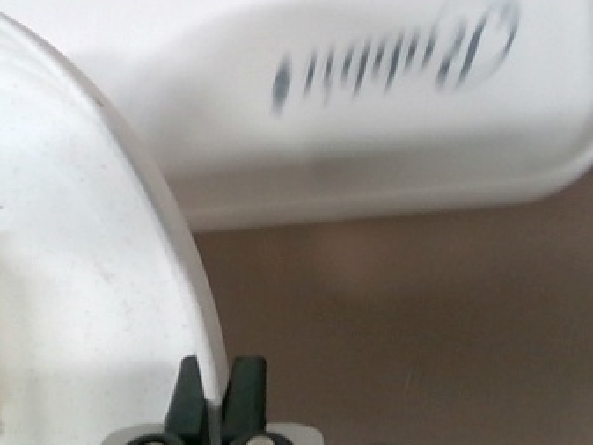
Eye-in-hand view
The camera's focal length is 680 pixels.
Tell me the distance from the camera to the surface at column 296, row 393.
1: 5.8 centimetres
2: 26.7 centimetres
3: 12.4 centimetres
2

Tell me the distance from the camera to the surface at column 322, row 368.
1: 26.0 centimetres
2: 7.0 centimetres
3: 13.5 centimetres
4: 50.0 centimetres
1

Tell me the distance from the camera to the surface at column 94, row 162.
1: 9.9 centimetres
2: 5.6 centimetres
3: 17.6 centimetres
3

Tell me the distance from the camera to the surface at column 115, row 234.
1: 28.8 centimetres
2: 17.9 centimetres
2

